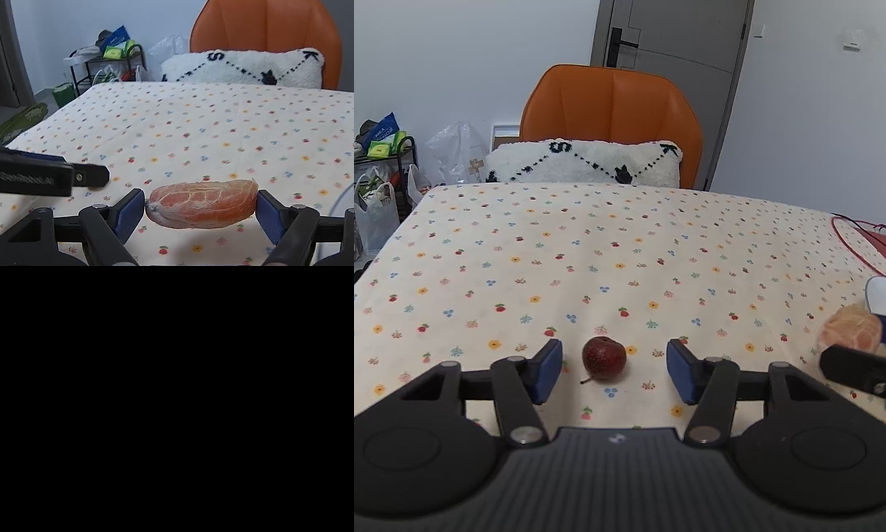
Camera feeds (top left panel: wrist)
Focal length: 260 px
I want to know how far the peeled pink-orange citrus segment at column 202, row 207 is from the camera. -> Around 123 mm.
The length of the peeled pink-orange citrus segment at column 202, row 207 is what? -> 56 mm.
